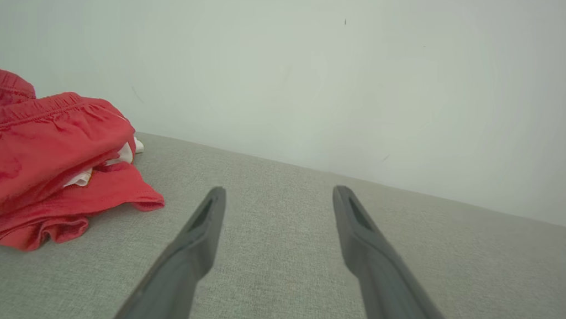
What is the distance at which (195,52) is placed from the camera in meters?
0.58

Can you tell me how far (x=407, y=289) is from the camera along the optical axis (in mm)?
64

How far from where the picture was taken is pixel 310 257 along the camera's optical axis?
0.895 feet

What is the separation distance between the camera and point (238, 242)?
0.890ft

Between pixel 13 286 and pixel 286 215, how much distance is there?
26.0cm

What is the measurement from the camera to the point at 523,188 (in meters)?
0.67

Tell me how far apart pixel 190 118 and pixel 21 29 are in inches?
15.85

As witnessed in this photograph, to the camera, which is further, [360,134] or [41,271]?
[360,134]

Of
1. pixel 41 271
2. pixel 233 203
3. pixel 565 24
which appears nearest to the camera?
pixel 41 271

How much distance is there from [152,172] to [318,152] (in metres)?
0.39

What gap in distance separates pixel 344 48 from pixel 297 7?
122 millimetres

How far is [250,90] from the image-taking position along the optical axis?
0.61 m

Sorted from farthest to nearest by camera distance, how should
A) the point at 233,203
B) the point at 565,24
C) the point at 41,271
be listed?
the point at 565,24
the point at 233,203
the point at 41,271

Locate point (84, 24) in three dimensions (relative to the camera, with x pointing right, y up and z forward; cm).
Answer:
(-41.5, 28.2, 56.2)

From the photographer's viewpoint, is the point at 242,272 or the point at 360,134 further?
the point at 360,134

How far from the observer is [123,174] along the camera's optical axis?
0.916 feet

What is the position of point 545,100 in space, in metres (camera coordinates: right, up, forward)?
(0.581, 0.131, 0.596)

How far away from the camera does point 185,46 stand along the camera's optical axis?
0.58 meters

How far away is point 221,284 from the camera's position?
225mm

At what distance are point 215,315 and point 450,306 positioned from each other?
0.23m

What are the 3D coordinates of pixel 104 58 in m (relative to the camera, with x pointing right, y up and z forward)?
(-0.389, 0.219, 0.586)

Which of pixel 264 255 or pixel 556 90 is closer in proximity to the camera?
pixel 264 255

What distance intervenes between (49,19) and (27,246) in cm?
57.2
